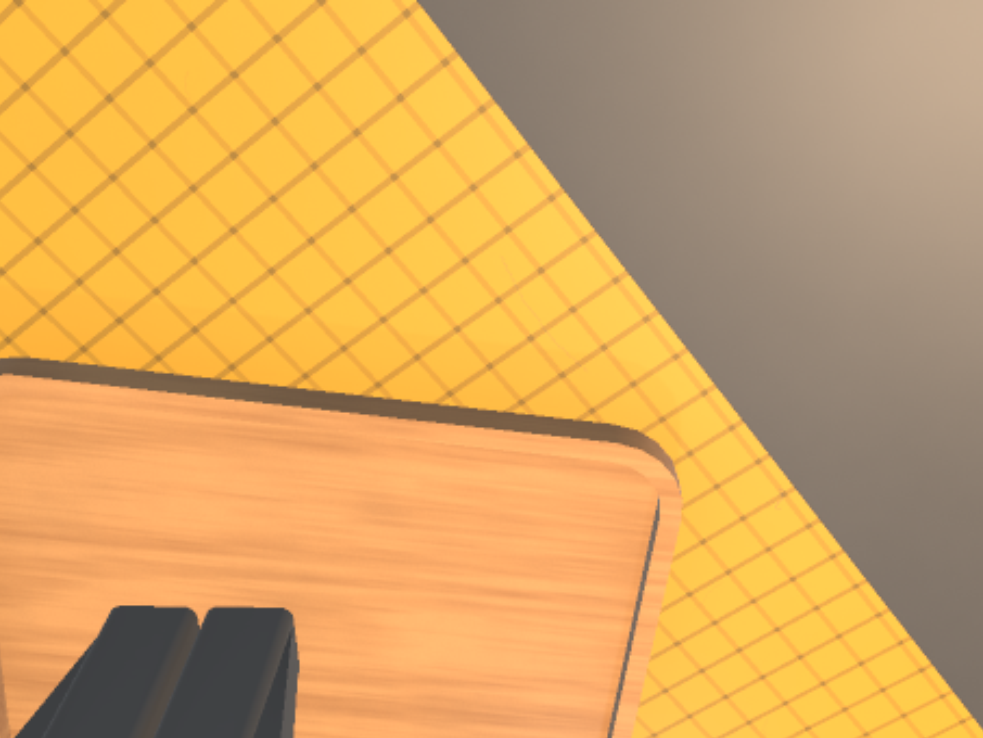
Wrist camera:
Input: Should you shift left or right to be lined up with the spot at (871, 27)?
Output: I'm going with right.
Input: How far must the fingertips go to be at the spot at (44, 422)? Measure in mm.
Output: 284 mm.
Input: Looking at the image, does the spot at (960, 437) sit to the right of the end effector? Return a boolean.
Output: true
Input: fingertips to the tray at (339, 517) under 200 mm? Return a boolean.
Output: false
Input: Determine the vertical component, in the gripper camera image, of the spot at (871, 27)'s offset from the gripper's pointing line. Measure in mm.
Output: Go 9 mm up.
